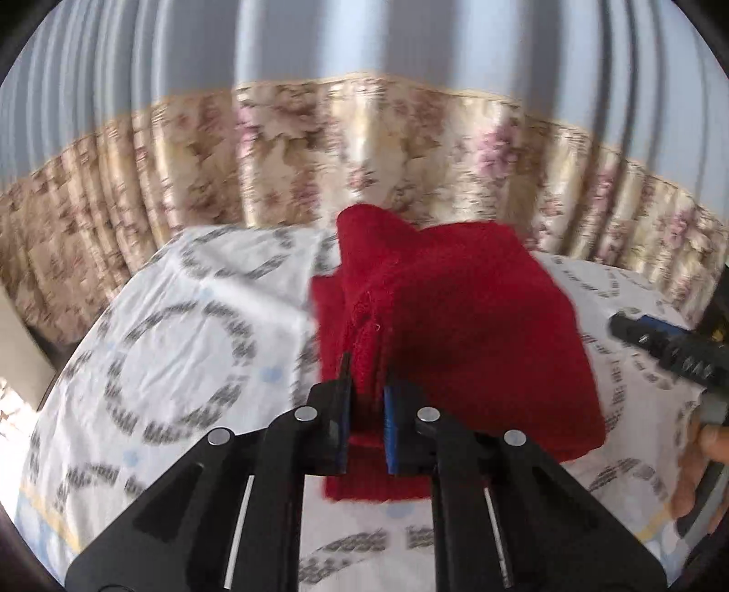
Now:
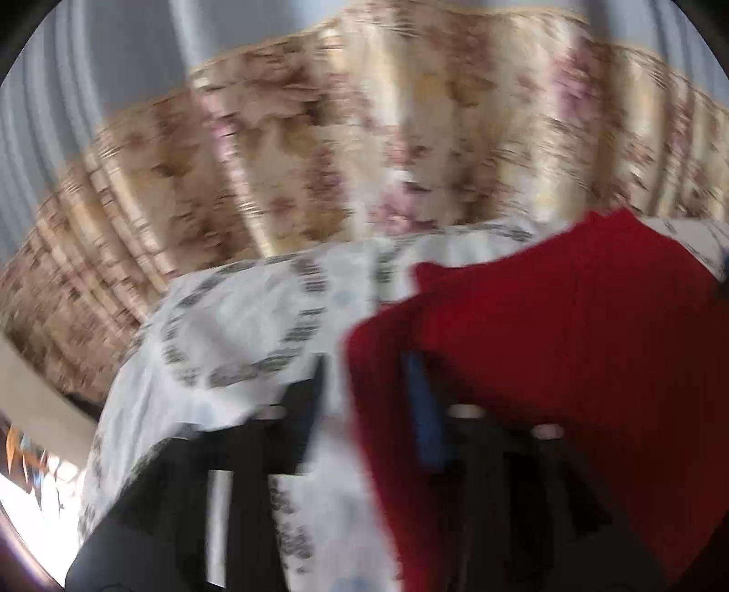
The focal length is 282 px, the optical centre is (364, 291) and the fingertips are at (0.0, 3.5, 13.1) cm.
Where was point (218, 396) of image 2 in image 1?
[219, 283]
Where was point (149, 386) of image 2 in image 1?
[165, 280]
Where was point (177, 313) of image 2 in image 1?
[192, 244]
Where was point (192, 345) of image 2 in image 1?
[204, 259]
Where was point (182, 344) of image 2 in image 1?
[196, 258]
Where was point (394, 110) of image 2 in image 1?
[360, 153]
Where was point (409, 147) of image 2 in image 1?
[364, 179]
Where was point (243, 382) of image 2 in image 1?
[238, 277]
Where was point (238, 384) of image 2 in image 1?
[235, 277]
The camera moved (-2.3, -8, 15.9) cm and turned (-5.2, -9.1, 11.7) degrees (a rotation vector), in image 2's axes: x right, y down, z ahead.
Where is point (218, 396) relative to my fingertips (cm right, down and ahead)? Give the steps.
In image 1: (219, 283)
Lens distortion: too large to triangulate
Depth by eye ≈ 16.4 cm
Right of the camera ≈ -10.0 cm
Down from the camera ≈ 7.1 cm
From the fingertips = (right, down, depth) - fingertips = (-10.0, 7.1, 16.4) - (0.0, 3.5, 13.1) = (-10.0, 3.6, 3.3) cm
Between the fingers? no
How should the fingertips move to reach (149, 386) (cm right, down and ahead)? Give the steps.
In image 1: (165, 280)
Lens distortion: too large to triangulate
Depth by eye ≈ 18.6 cm
Right of the camera ≈ -19.3 cm
Down from the camera ≈ 8.5 cm
From the fingertips = (right, down, depth) - fingertips = (-19.3, 8.5, 18.6) - (0.0, 3.5, 13.1) = (-19.3, 5.0, 5.5) cm
Between the fingers? no
